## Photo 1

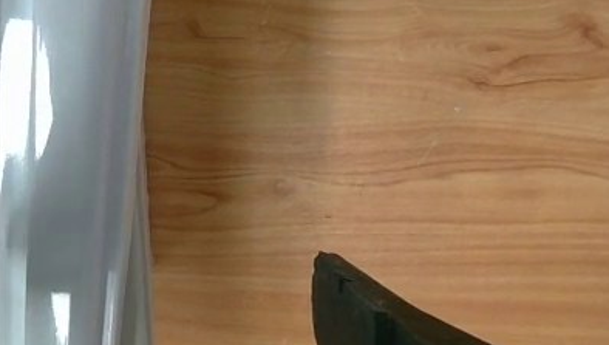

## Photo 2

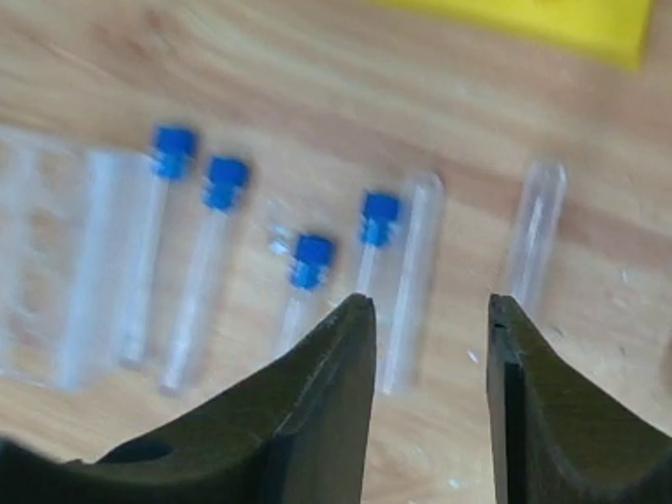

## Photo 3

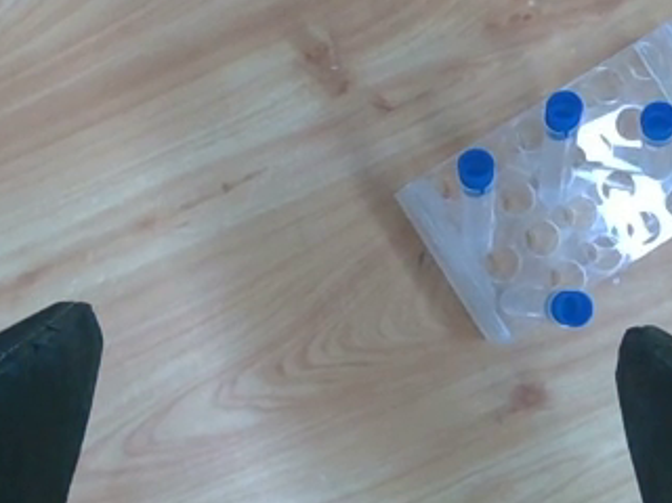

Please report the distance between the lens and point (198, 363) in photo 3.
Approximately 0.392 m.
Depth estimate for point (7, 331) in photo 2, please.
Its depth is about 0.285 m.
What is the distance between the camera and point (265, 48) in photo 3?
About 0.395 m from the camera.
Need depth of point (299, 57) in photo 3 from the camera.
Roughly 0.395 m from the viewpoint.
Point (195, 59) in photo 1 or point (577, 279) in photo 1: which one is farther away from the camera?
Point (577, 279) in photo 1 is further away.
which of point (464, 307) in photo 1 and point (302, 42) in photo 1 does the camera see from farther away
Point (464, 307) in photo 1, it's more distant.
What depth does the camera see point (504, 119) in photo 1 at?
I'd estimate 0.307 m.
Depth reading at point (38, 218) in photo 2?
Roughly 0.279 m from the viewpoint.
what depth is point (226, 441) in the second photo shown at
Looks like 0.081 m.
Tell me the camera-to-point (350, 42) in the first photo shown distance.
Around 0.292 m.
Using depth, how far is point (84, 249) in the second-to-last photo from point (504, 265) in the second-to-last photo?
Just about 0.145 m.
